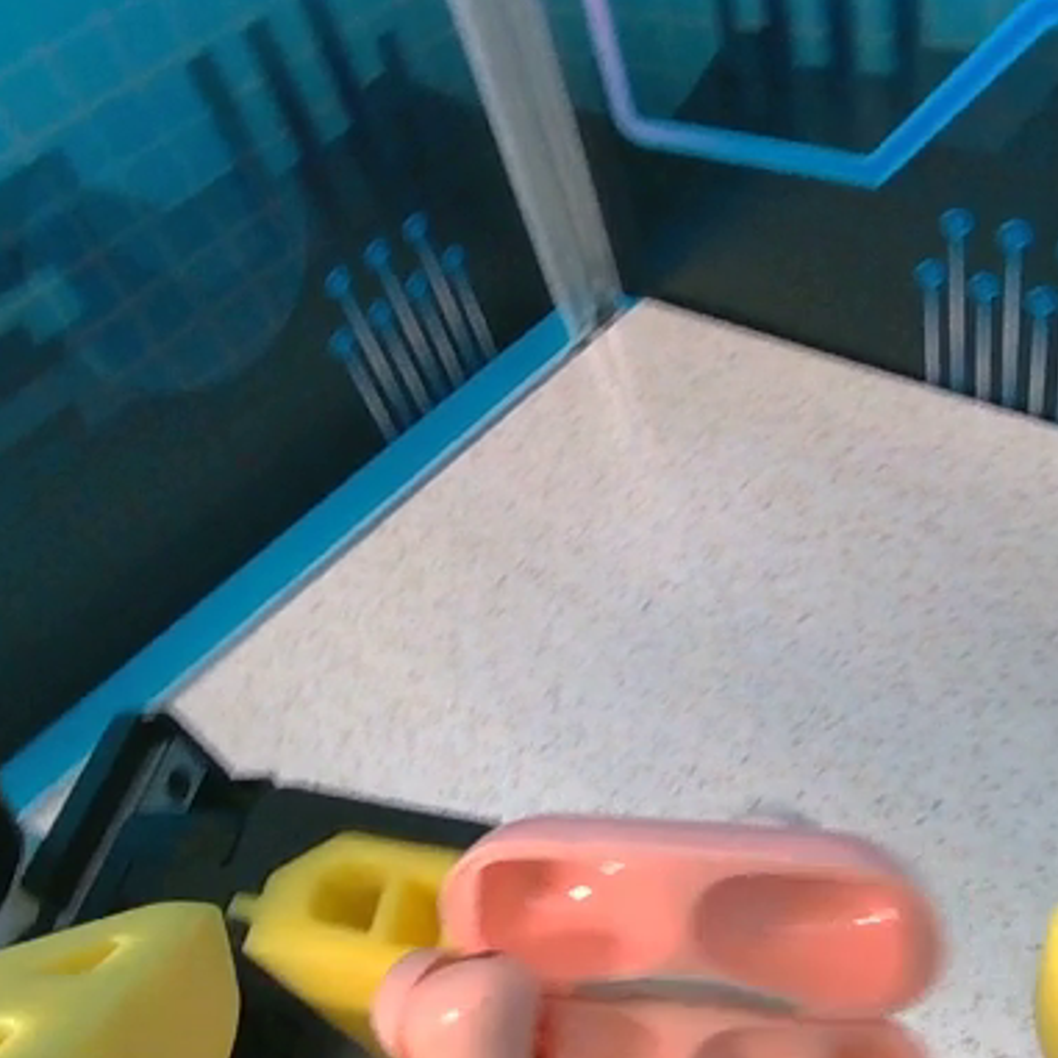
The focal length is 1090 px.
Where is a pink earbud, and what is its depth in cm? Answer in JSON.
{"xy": [456, 1020], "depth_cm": 13.2}
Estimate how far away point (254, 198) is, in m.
0.702
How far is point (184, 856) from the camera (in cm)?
17.4
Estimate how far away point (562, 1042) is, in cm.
13.7
